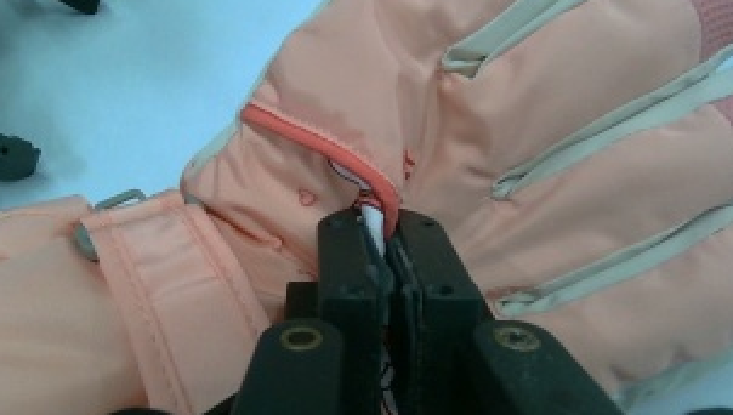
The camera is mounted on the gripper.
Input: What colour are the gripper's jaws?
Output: The gripper's jaws are black.
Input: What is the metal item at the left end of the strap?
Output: A small metal buckle or ring.
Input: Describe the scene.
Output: A black gripper is closed on the edge of a peach-coloured padded glove with pale strips between its fingers and a strap near the wrist. The glove lies on a pale bluish-white surface. A couple of small dark objects are partly visible at the left.
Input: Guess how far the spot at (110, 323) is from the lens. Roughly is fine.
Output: 9 cm
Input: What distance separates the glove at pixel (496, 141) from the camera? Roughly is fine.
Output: 11 cm
